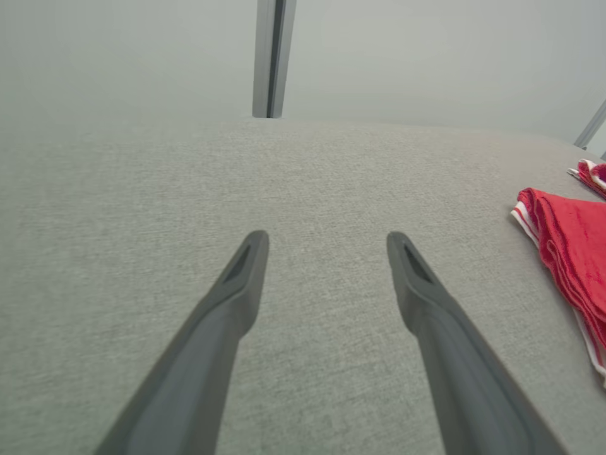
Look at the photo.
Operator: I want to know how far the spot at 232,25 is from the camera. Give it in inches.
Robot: 21.2 inches.
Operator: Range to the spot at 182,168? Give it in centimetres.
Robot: 25.0 centimetres.
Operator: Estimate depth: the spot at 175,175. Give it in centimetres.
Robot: 24.0 centimetres.
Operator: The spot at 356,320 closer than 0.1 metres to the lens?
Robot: No.
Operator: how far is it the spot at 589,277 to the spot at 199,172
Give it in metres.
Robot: 0.288 metres.
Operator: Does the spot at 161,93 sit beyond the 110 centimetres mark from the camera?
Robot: No.
